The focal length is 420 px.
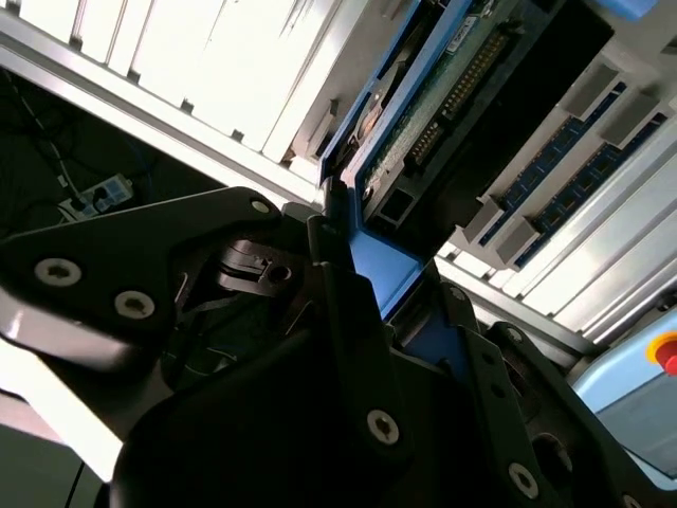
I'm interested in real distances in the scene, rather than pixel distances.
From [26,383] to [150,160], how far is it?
1.24 meters

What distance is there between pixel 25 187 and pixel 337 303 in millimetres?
1462

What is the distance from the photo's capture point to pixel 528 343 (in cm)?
11.9

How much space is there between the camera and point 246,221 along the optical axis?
10.2 centimetres

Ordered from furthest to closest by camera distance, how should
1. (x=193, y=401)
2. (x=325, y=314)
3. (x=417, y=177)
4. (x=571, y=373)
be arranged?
(x=571, y=373) → (x=417, y=177) → (x=325, y=314) → (x=193, y=401)

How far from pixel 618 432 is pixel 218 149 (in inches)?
18.42

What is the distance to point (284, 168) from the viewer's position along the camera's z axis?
319 millimetres

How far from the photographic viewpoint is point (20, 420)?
7.5 cm

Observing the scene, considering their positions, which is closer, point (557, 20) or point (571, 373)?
point (557, 20)

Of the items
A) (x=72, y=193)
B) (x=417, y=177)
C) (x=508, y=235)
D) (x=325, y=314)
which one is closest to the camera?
(x=325, y=314)

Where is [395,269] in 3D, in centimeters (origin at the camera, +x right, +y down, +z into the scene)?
(1.8, 0.5, 13.2)

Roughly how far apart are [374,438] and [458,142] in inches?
3.37

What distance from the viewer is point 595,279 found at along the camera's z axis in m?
0.36

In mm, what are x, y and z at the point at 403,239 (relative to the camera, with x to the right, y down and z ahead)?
(21, -4, 133)

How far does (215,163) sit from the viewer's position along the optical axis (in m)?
0.32

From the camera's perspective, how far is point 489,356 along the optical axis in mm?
97

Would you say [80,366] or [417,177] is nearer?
[80,366]

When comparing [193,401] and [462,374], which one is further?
[462,374]

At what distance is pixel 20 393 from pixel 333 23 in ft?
0.87

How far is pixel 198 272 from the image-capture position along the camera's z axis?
9.7cm

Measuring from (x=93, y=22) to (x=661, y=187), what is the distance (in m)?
0.42

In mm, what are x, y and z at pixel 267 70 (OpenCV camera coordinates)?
(-47, -123, 283)

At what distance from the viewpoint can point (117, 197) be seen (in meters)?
1.22
